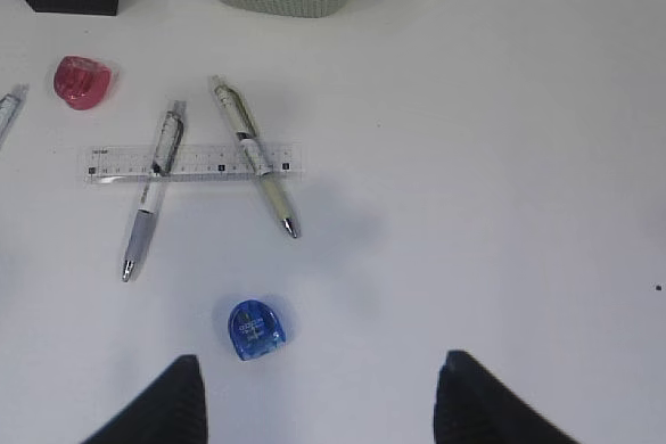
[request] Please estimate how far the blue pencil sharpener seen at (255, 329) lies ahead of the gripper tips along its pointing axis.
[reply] 24.1 centimeters
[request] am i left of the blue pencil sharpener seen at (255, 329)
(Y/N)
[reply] N
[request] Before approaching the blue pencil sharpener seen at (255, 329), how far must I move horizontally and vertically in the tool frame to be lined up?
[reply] left by 3.9 centimeters, down by 14.2 centimeters
